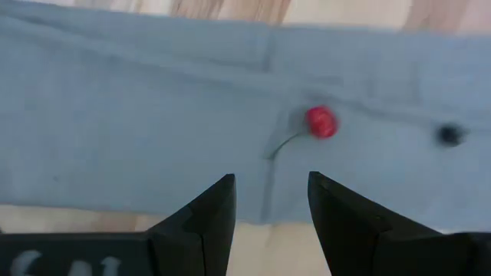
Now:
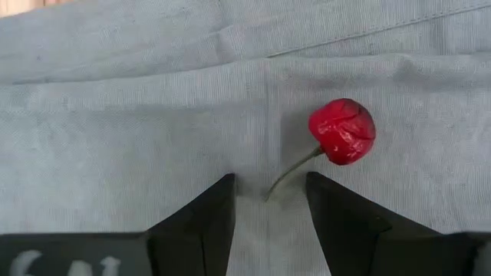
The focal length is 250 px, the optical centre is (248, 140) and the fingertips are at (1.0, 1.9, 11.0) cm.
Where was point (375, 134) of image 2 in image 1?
[338, 127]
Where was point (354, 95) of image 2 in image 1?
[330, 106]
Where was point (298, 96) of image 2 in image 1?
[302, 101]
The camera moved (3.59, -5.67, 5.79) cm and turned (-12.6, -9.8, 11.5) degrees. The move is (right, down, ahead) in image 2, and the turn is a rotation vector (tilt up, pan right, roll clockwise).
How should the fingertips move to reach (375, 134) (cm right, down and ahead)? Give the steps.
In image 1: (338, 127)
Lens distortion: small
Corrected for the turn = (338, 127) rotated by (12.6, 9.8, -11.5) degrees = (385, 42)
Disparity in y = 42 - 134 = -92 px
Pixels from centre = 42 - 140 = -98 px
Depth = (focal length × move down - pixels from centre × move ahead) / disparity = (250 × (-5.67) - (-98) × 5.79) / (-92) = (-1417.5 - (-567.42)) / (-92) = -850.08 / (-92) = 9.2 cm
Right of the camera = (x - centre x) × depth / focal length = (375 - 248) × 9.2 / 250 = 4.7 cm
Down from the camera = (y - centre y) × depth / focal length = (134 - 140) × 9.2 / 250 = -0.2 cm
From the fingertips = (right, down, depth) - fingertips = (4.7, -0.2, 9.2) - (1.0, 1.9, 11.0) = (3.7, -2.1, -1.8) cm
Would closing now pinch that exact spot? no
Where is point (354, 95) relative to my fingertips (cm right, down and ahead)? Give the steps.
In image 1: (330, 106)
Lens distortion: small
Corrected for the turn = (330, 106) rotated by (12.6, 9.8, -11.5) degrees = (372, 19)
Disparity in y = 19 - 95 = -76 px
Pixels from centre = 19 - 140 = -121 px
Depth = (focal length × move down - pixels from centre × move ahead) / disparity = (250 × (-5.67) - (-121) × 5.79) / (-76) = (-1417.5 - (-700.59)) / (-76) = -716.91 / (-76) = 9.4 cm
Right of the camera = (x - centre x) × depth / focal length = (354 - 248) × 9.4 / 250 = 4.0 cm
Down from the camera = (y - centre y) × depth / focal length = (95 - 140) × 9.4 / 250 = -1.7 cm
From the fingertips = (right, down, depth) - fingertips = (4.0, -1.7, 9.4) - (1.0, 1.9, 11.0) = (3.0, -3.6, -1.6) cm
Would closing now pinch that exact spot? no
